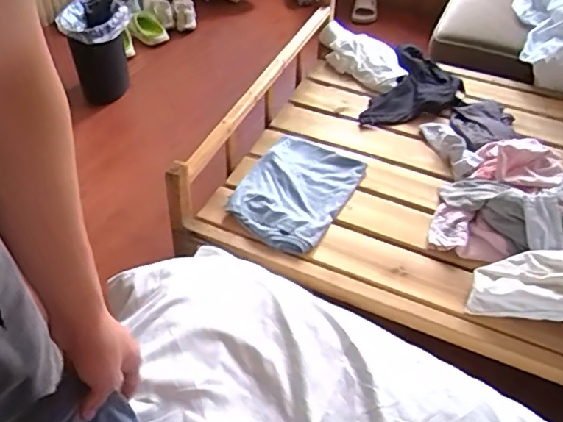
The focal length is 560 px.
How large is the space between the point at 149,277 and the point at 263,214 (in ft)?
1.175

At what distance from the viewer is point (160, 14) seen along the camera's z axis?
8.398ft

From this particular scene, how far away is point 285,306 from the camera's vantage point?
870mm

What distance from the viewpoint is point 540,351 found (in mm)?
1111

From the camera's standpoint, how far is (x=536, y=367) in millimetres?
1114

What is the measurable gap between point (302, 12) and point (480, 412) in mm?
2109

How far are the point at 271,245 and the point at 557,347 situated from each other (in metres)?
0.599

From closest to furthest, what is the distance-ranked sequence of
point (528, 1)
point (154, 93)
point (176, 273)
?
point (176, 273) < point (528, 1) < point (154, 93)

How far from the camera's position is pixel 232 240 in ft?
4.113

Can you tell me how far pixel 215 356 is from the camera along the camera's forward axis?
81.3 centimetres

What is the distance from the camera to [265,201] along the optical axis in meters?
1.307

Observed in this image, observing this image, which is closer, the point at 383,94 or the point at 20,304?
the point at 20,304

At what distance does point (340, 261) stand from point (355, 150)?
0.409 meters

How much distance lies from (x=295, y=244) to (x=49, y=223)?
0.797m

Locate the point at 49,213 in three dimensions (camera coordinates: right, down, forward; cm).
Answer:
(-18.9, 0.2, 46.0)

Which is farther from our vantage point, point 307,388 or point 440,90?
point 440,90

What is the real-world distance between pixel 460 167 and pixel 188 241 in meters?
0.711

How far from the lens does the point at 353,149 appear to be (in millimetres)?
1548

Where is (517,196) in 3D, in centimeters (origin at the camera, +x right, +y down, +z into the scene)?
(52.8, -3.3, 126.2)

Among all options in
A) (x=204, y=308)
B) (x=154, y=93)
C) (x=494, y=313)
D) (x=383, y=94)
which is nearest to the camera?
(x=204, y=308)

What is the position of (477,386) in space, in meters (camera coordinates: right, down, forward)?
(0.288, 0.256, 0.844)

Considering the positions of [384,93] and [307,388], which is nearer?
[307,388]

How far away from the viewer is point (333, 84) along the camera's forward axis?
66.98 inches
